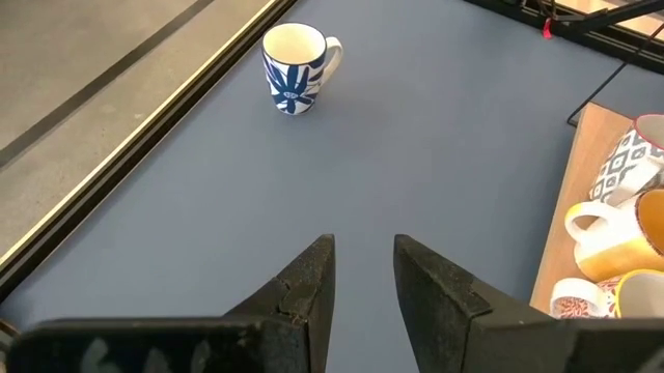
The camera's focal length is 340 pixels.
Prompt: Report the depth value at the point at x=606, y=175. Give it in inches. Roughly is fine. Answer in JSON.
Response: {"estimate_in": 16}

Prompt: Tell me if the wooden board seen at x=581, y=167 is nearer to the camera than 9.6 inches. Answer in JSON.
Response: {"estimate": false}

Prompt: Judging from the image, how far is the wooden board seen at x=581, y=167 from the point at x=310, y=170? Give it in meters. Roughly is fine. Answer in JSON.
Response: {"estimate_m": 0.37}

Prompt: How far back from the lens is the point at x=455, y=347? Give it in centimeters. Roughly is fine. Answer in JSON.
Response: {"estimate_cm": 6}

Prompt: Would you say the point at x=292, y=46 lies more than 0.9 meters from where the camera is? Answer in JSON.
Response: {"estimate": false}

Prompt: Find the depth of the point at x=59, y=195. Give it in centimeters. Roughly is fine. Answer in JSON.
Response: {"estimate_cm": 134}

